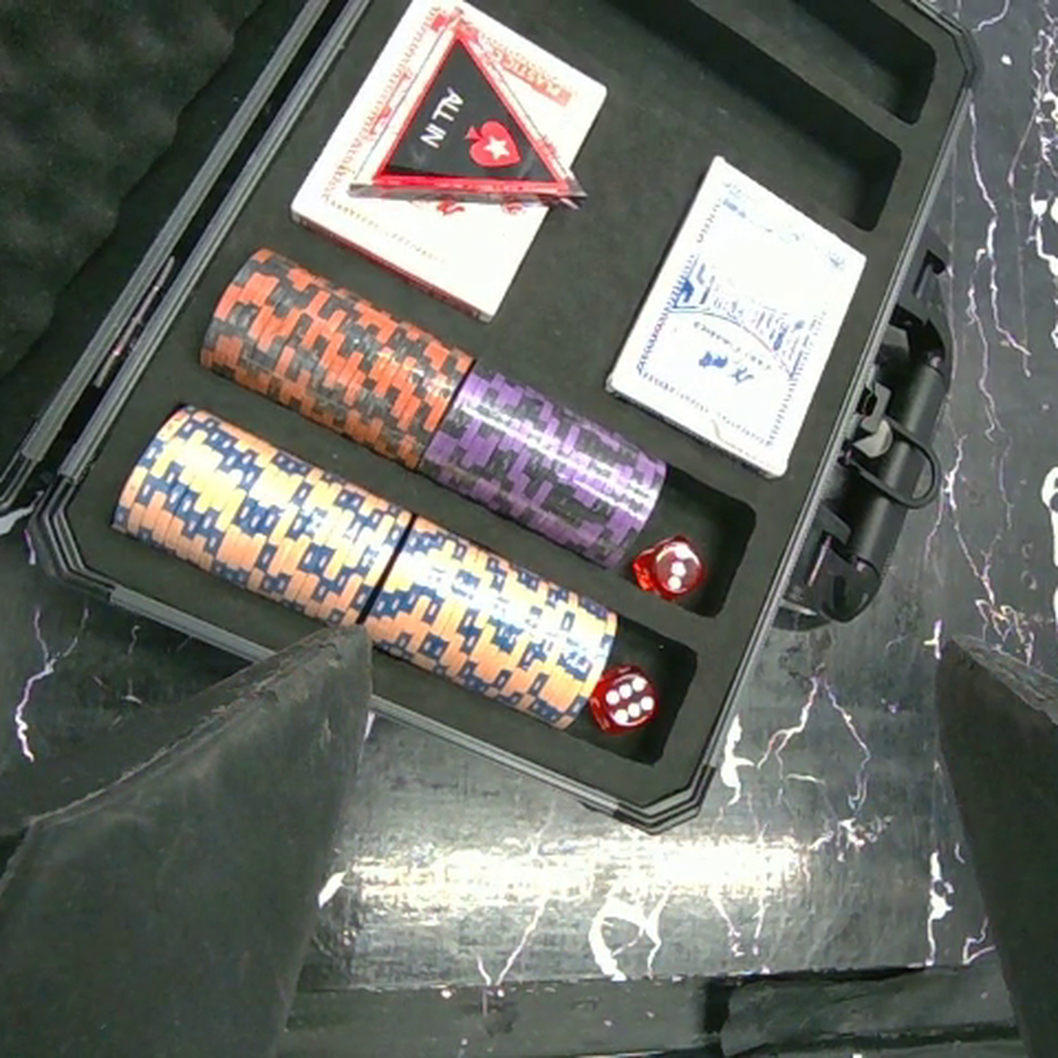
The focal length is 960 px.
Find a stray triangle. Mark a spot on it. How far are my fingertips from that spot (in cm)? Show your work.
Where the fingertips would meet: at (648, 651), depth ≈ 14.9 cm
Stray triangle: at (470, 155), depth ≈ 28.8 cm
Forward = object depth − fingertip depth = 28.8 − 14.9 = 13.9 cm
Right of the fingertips ≈ -5.6 cm
Down from the fingertips ≈ -13.4 cm
Distance = √(forward² + right² + down²) = √(13.9² + (-5.6)² + (-13.4)²) = 20.1 cm
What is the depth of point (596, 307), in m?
0.31
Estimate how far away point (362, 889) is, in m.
0.32
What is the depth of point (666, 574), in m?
0.31
